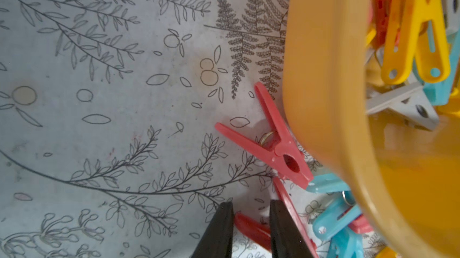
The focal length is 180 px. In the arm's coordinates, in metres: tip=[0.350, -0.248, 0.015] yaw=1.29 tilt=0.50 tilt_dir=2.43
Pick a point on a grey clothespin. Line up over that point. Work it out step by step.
Grey clothespin: pixel (415, 106)
Where the gripper would land: (246, 205)
Error right in the image ~ 0.093 m
Error up in the image ~ 0.049 m
Image right, in the arm's axes = (cos(yaw), sin(yaw)) = (cos(1.29), sin(1.29)) = (0.277, 0.961)
Image up, in the arm's axes = (-sin(yaw), cos(yaw)) = (-0.961, 0.277)
Move = error right * image right + error up * image up = 0.093 * (0.277, 0.961) + 0.049 * (-0.961, 0.277) = (-0.021, 0.103) m
Goal = tip + move = (0.350, -0.248) + (-0.021, 0.103) = (0.329, -0.145) m
Distance to move = sqrt((-0.021)**2 + 0.103**2) = 0.105 m
Lined up already (within 0.02 m)? 0.105 >= 0.02, so no
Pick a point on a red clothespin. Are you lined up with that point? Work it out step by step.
Red clothespin: pixel (280, 153)
Where the gripper would land: (246, 205)
Error right in the image ~ 0.015 m
Error up in the image ~ 0.027 m
Image right, in the arm's axes = (cos(yaw), sin(yaw)) = (cos(1.29), sin(1.29)) = (0.277, 0.961)
Image up, in the arm's axes = (-sin(yaw), cos(yaw)) = (-0.961, 0.277)
Move = error right * image right + error up * image up = 0.015 * (0.277, 0.961) + 0.027 * (-0.961, 0.277) = (-0.022, 0.022) m
Goal = tip + move = (0.350, -0.248) + (-0.022, 0.022) = (0.328, -0.226) m
Distance to move = sqrt((-0.022)**2 + 0.022**2) = 0.031 m
Lined up (within 0.02 m)? 0.031 >= 0.02, so no
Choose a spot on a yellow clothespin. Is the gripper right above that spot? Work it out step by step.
Yellow clothespin: pixel (416, 7)
Where the gripper would land: (246, 205)
Error right in the image ~ 0.074 m
Error up in the image ~ 0.092 m
Image right, in the arm's axes = (cos(yaw), sin(yaw)) = (cos(1.29), sin(1.29)) = (0.277, 0.961)
Image up, in the arm's axes = (-sin(yaw), cos(yaw)) = (-0.961, 0.277)
Move = error right * image right + error up * image up = 0.074 * (0.277, 0.961) + 0.092 * (-0.961, 0.277) = (-0.068, 0.097) m
Goal = tip + move = (0.350, -0.248) + (-0.068, 0.097) = (0.282, -0.151) m
Distance to move = sqrt((-0.068)**2 + 0.097**2) = 0.118 m
Lined up (within 0.02 m)? 0.118 >= 0.02, so no
